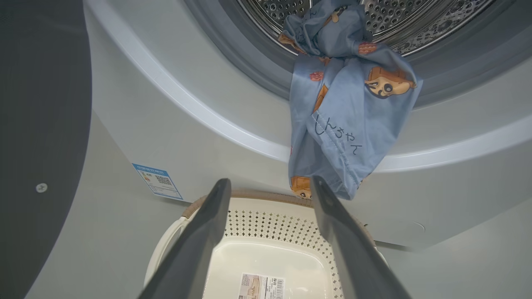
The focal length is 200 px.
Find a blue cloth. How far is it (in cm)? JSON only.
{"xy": [344, 120], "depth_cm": 21.0}
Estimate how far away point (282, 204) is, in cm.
33.3
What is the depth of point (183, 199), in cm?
42.5
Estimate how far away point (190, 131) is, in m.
0.264
